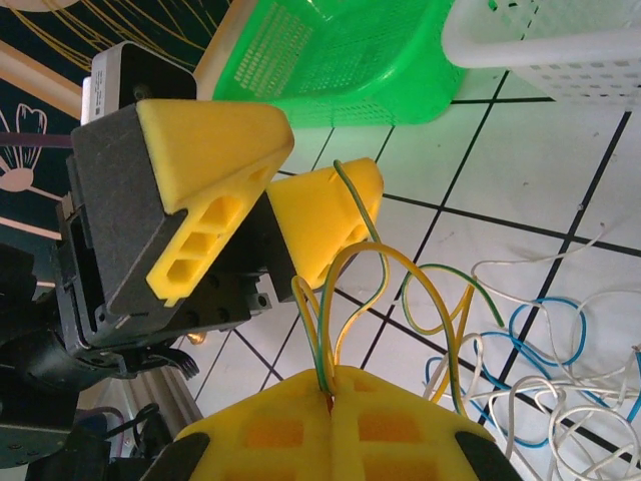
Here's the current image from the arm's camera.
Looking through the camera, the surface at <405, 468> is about 6 centimetres away.
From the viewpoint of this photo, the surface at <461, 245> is 30 centimetres away.
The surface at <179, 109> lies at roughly 10 centimetres from the camera.
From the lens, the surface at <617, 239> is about 22 centimetres away.
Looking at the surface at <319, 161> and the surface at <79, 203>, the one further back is the surface at <319, 161>.
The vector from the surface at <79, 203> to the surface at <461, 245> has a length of 25 centimetres.
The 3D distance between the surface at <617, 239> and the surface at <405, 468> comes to 23 centimetres.
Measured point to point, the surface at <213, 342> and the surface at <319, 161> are 26 centimetres apart.
